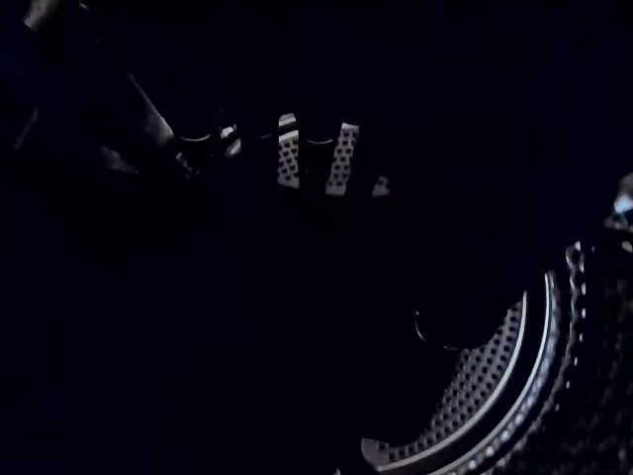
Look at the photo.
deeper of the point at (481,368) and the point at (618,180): the point at (481,368)
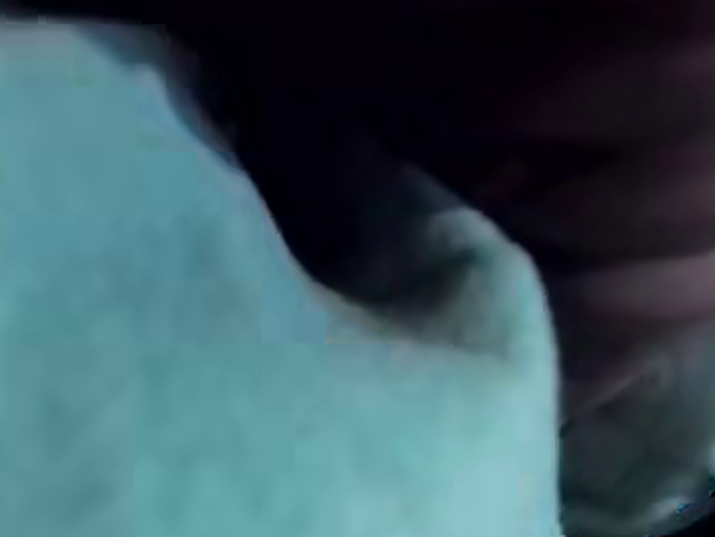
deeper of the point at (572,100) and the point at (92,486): the point at (572,100)
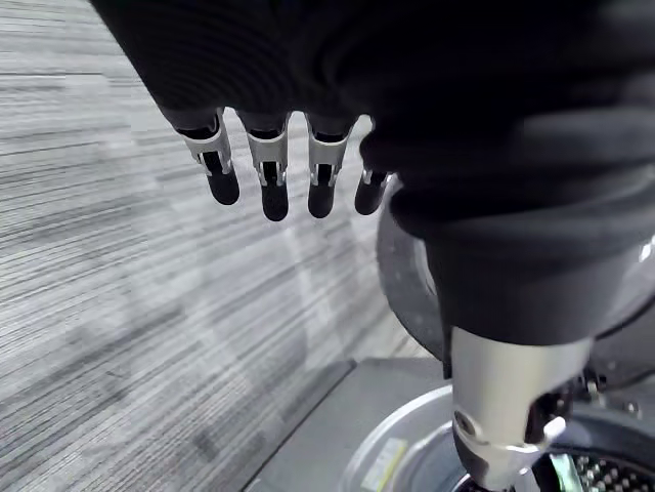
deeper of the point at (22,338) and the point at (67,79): the point at (67,79)
